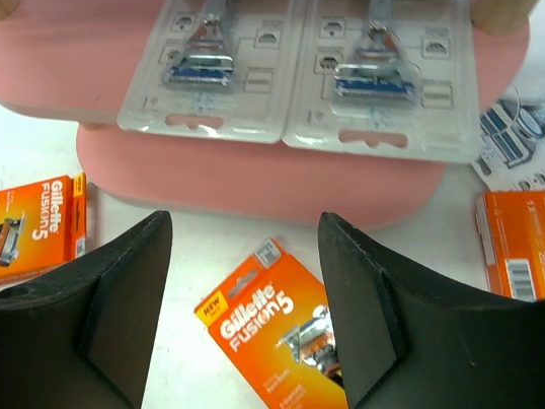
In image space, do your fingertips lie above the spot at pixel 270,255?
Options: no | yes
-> yes
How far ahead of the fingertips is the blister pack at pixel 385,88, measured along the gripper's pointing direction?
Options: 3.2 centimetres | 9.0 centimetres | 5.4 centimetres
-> 9.0 centimetres
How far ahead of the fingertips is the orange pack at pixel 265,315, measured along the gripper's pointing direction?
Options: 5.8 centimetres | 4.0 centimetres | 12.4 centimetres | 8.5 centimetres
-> 4.0 centimetres
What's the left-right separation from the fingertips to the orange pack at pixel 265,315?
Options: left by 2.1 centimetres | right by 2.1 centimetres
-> right by 2.1 centimetres
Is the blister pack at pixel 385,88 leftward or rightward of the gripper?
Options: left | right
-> right
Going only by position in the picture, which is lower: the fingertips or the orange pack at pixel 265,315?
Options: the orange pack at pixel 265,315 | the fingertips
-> the orange pack at pixel 265,315
